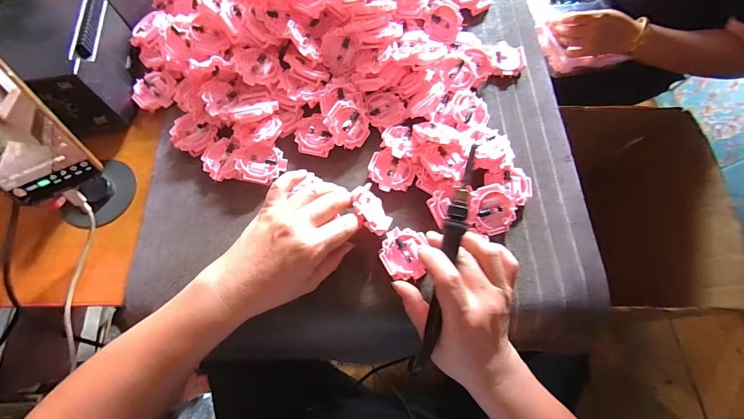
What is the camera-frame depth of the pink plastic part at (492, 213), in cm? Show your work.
Edge pixels: (492, 183), (492, 236)
True span across the line of sight ≈ 5.7 cm
Span in the image = 236 − 183 = 53 px
Focal length ≈ 330 px
Distance from the camera = focal length × true span ÷ span in the image = 330 × 5.7 ÷ 53 = 35.5 cm
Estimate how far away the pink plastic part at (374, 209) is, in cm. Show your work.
Edge pixels: (356, 187), (385, 233)
True span across the line of sight ≈ 5.6 cm
Span in the image = √((385 − 356)² + (233 − 187)²) = 54 px
Distance from the camera = focal length × true span ÷ span in the image = 330 × 5.6 ÷ 54 = 34.2 cm
